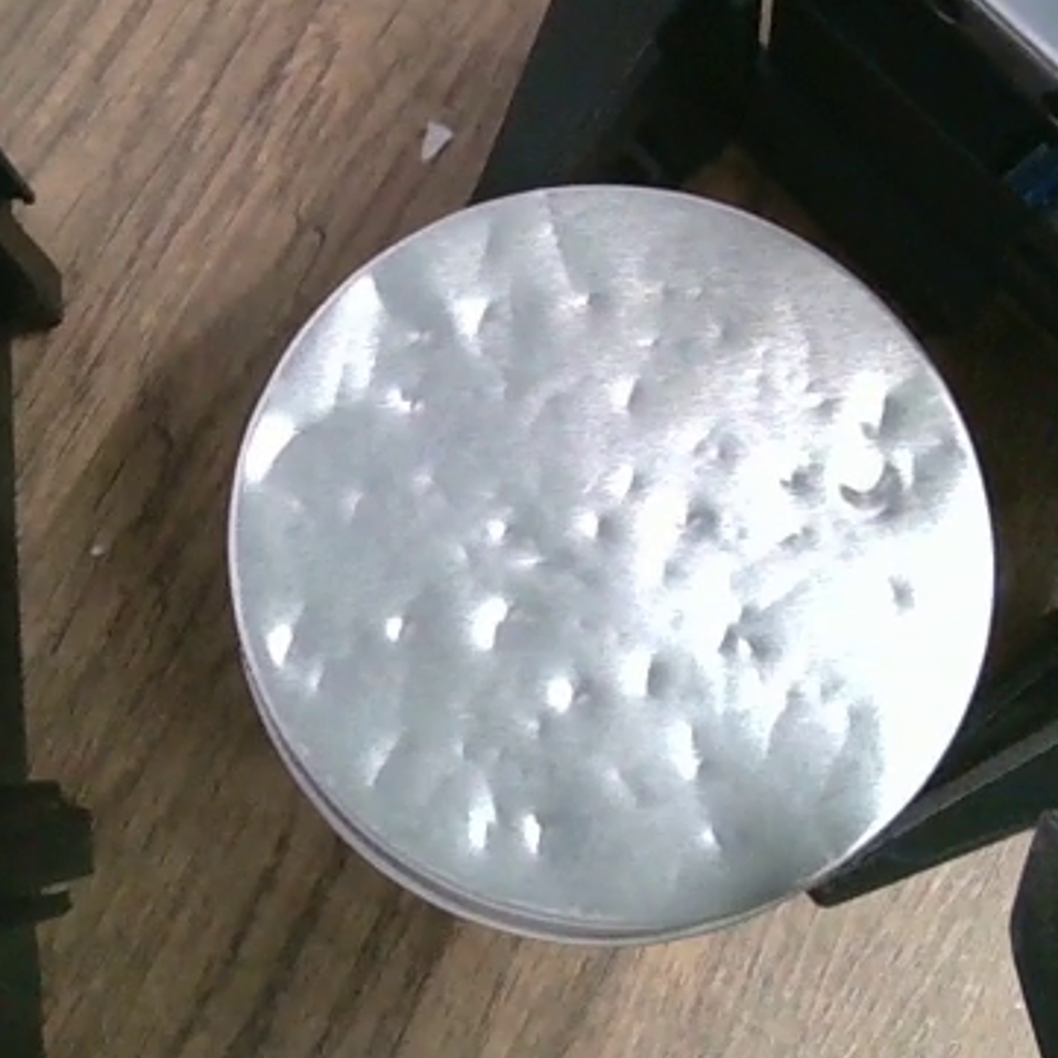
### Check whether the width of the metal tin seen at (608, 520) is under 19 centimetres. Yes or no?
Yes.

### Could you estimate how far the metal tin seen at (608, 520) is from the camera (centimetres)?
About 12.1 centimetres.

